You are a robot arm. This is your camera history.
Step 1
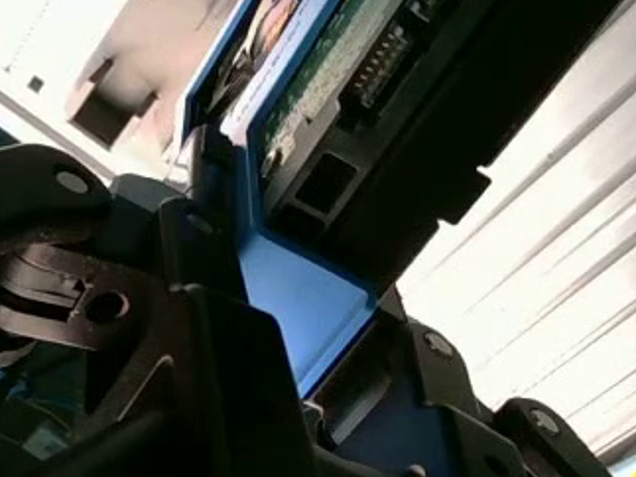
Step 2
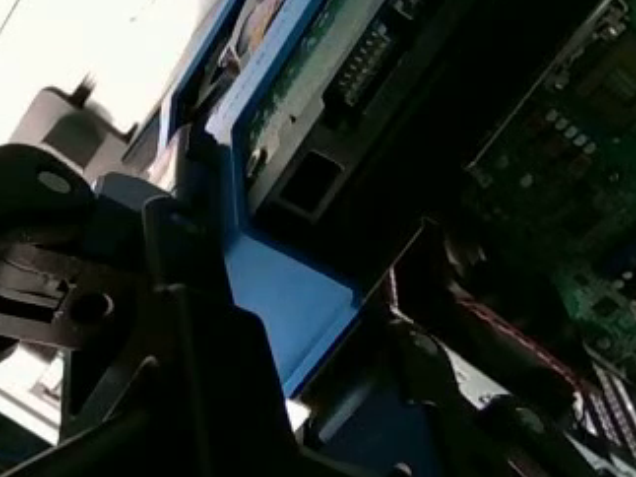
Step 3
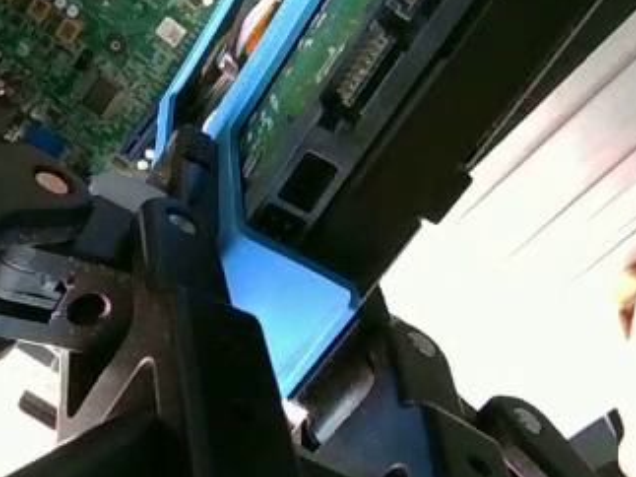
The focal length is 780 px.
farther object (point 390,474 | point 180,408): point 390,474
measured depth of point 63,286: 110 millimetres
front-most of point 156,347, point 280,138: point 156,347
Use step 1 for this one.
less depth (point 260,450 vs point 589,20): point 260,450
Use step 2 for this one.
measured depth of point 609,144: 452 millimetres
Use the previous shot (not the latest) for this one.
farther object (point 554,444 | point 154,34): point 154,34
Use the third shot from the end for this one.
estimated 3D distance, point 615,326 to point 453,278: 114 millimetres
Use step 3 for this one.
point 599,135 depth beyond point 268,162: 311 millimetres
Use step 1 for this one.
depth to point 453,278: 543 millimetres
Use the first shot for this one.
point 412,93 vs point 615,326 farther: point 615,326
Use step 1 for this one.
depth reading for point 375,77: 129 millimetres
